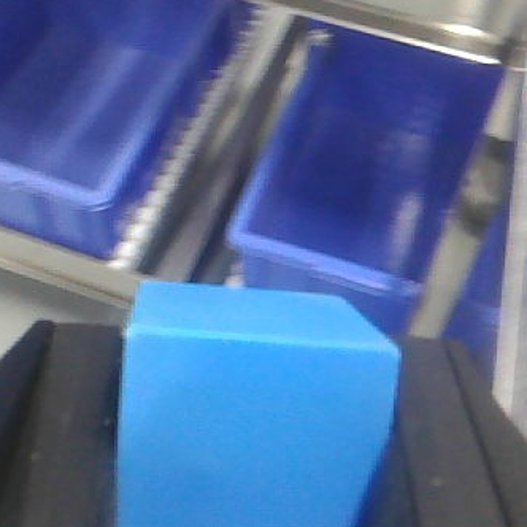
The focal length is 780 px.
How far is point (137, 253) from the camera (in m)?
1.098
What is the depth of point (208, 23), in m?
1.181
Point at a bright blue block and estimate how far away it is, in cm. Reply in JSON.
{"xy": [251, 464], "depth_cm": 10.0}
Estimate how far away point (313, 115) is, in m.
1.230
